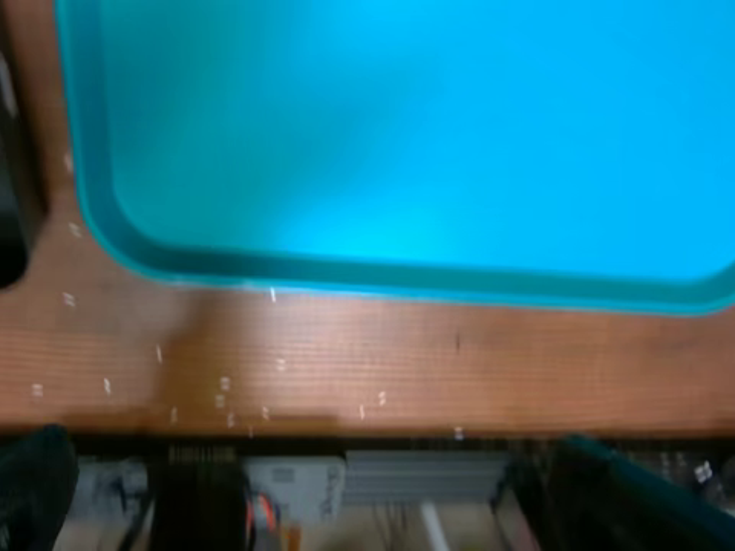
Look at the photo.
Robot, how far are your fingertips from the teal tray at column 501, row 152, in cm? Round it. Roughly 22 centimeters
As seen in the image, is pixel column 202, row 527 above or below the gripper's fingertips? Below
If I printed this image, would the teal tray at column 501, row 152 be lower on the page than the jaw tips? No
